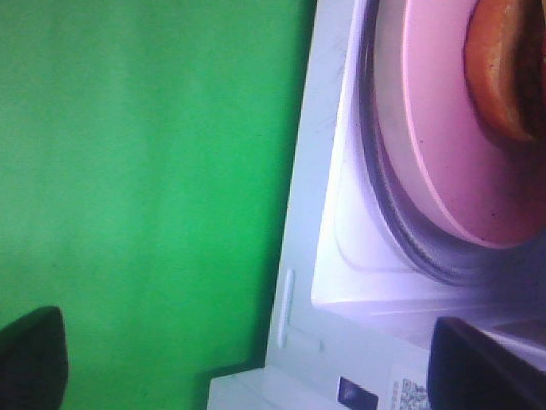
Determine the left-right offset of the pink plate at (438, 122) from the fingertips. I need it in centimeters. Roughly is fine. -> right: 11
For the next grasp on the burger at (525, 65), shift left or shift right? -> right
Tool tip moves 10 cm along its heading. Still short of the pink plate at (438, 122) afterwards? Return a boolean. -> True
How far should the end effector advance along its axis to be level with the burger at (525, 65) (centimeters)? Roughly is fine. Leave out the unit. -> 20
